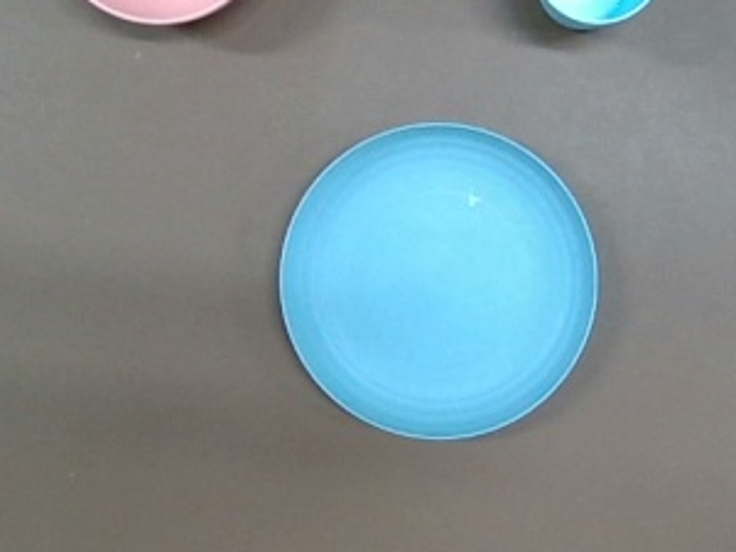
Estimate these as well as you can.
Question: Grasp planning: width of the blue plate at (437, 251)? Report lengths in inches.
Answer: 8.0 inches

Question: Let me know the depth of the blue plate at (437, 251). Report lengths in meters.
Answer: 0.615 meters

